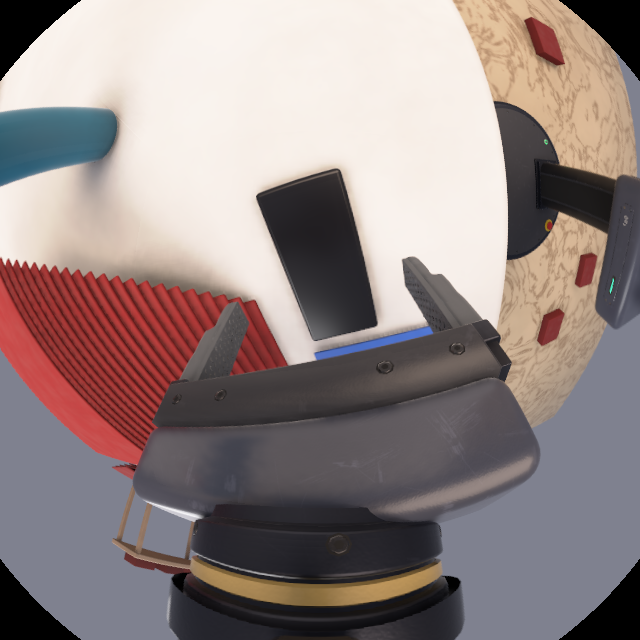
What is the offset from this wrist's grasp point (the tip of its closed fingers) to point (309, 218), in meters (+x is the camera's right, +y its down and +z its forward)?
(-0.008, -0.059, 0.017)

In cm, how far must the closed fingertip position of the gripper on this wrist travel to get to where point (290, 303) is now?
7.5

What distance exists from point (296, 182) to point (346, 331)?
0.142 metres

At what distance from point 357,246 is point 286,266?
6.0 centimetres

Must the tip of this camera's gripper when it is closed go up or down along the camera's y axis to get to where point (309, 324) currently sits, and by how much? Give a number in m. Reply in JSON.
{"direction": "down", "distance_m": 0.022}

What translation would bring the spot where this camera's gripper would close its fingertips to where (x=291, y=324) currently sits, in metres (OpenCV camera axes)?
(-0.028, 0.022, 0.083)

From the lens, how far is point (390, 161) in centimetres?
15.1

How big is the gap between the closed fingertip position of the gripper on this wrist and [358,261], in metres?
0.057

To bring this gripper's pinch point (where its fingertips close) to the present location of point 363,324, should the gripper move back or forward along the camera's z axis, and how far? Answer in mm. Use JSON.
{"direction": "forward", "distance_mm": 73}

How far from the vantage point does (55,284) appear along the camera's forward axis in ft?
0.397

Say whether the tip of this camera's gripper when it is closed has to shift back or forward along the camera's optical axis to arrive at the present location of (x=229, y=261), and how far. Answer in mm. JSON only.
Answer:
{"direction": "forward", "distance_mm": 44}

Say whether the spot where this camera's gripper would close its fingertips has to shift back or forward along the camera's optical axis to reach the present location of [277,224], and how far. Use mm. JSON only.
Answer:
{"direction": "forward", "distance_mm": 19}

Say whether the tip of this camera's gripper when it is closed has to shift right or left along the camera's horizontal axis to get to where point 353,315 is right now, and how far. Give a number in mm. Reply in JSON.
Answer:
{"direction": "right", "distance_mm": 31}

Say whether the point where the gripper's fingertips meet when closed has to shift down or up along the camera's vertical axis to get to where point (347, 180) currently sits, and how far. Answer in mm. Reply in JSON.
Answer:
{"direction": "up", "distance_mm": 88}

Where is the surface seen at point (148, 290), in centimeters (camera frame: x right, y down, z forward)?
(-14.8, -2.6, 17.0)

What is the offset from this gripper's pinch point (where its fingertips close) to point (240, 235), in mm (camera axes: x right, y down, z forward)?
(-67, -53, 31)

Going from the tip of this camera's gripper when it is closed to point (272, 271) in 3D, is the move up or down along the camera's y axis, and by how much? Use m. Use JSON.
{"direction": "up", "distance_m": 0.025}

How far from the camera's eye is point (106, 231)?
17.1cm

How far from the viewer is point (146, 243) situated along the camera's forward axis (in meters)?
0.184
